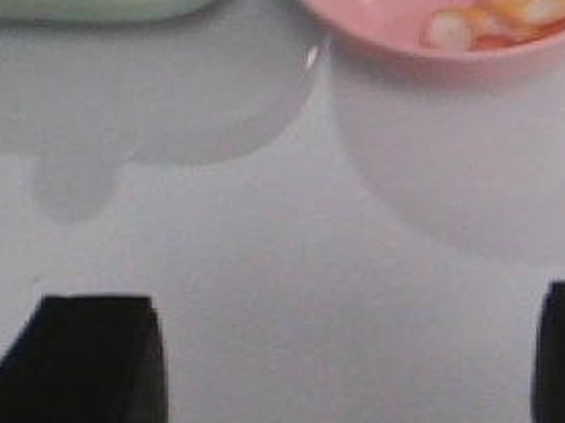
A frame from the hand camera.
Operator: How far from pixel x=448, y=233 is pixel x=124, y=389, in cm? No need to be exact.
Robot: 25
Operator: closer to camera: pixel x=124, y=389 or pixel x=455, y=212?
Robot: pixel x=124, y=389
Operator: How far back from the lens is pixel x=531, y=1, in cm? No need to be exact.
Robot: 35
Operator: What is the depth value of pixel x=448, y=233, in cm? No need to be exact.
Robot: 34
